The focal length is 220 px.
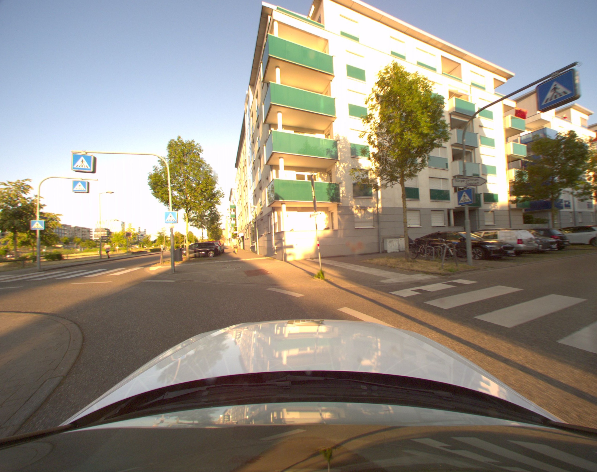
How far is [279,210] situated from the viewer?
15047 millimetres

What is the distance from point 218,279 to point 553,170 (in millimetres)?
23770

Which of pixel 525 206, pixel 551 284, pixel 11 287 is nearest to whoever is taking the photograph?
pixel 551 284

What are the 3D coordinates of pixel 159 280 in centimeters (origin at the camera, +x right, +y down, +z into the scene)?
(-589, 186, 919)

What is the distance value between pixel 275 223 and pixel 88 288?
954 centimetres

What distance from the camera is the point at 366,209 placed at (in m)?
16.0

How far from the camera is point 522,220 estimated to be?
24307 mm

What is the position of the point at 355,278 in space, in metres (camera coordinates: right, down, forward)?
(1.76, 1.47, 7.52)

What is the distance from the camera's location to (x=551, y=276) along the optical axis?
6789 mm

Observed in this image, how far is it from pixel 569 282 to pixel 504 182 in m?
22.9

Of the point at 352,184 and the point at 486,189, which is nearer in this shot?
the point at 352,184

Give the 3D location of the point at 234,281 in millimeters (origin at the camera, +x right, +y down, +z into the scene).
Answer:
(-2568, 1709, 8362)

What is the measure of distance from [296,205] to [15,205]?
20.4m

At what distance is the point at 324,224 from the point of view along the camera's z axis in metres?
16.2

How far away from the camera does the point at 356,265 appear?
1028cm

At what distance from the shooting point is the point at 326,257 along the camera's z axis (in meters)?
14.3

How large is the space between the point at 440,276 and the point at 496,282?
1.40 m

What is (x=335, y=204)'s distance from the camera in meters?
15.0

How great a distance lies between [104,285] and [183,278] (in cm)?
260

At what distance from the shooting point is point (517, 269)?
8178mm

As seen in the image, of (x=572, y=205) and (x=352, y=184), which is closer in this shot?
(x=352, y=184)

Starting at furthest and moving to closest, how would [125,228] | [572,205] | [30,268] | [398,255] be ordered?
[125,228] > [572,205] > [30,268] > [398,255]

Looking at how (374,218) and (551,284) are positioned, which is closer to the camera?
(551,284)
